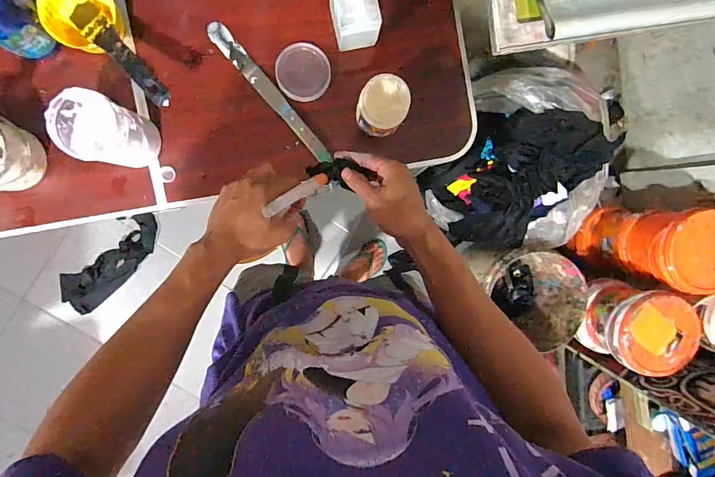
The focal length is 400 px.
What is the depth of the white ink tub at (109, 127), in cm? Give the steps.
Endpoints: (48, 105), (157, 159)
True size ≈ 19.4 cm
Size in the image = √((157 - 48)² + (159 - 105)²) = 122 px
Distance from the camera = focal length · true size / size in the image = 400 · 19.4 / 122 = 63.6 cm
